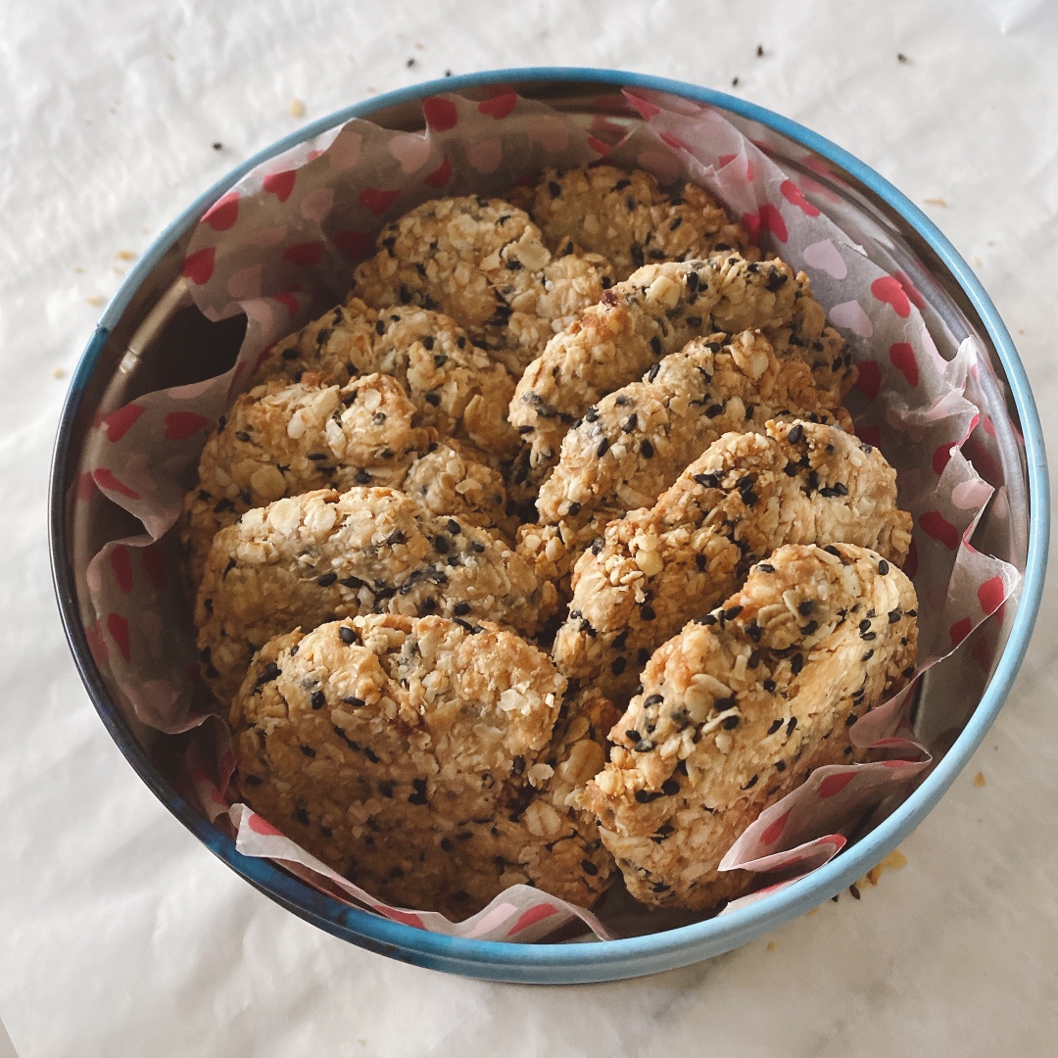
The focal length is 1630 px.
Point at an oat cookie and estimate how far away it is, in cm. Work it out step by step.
Location: (412, 761)
Edge pixels: (251, 672), (609, 869)
Span in the image = sqrt((609 - 251)^2 + (869 - 672)^2) = 409 px
Real span ≈ 7.8 cm
Depth = focal length * real span / span in the image = 1630 * 7.8 / 409 = 31.1 cm
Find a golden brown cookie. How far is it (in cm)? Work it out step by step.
Location: (748, 712)
Edge pixels: (621, 868), (882, 556)
Span in the image = sqrt((882 - 621)^2 + (868 - 556)^2) = 407 px
Real span ≈ 7.3 cm
Depth = focal length * real span / span in the image = 1630 * 7.3 / 407 = 29.2 cm
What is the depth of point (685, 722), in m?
0.290
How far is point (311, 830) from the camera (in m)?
0.320
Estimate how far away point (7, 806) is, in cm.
38.2
